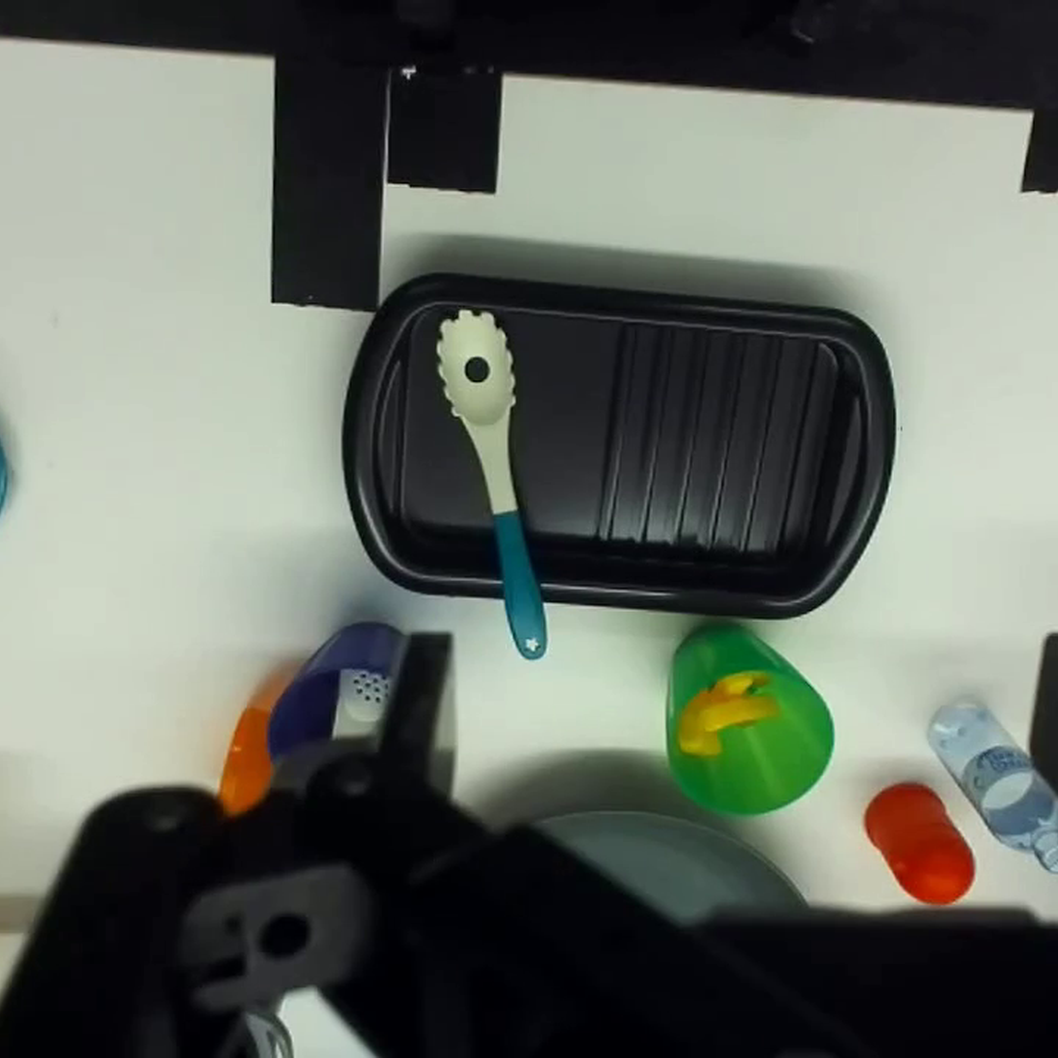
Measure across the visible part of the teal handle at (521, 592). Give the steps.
Actual span ≈ 7.2 cm
Edges: (510, 511), (531, 658)
Span in the image = sqrt((531 - 510)^2 + (658 - 511)^2) = 148 px
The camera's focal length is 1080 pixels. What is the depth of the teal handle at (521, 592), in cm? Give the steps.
Distance = focal length * actual span / span in the image = 1080 * 7.2 / 148 = 52.5 cm
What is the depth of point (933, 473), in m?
0.541
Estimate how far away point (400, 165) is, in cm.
48.6
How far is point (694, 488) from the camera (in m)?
0.536
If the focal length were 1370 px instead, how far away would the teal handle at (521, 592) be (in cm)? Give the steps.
Distance = focal length * actual span / span in the image = 1370 * 7.2 / 148 = 66.6 cm
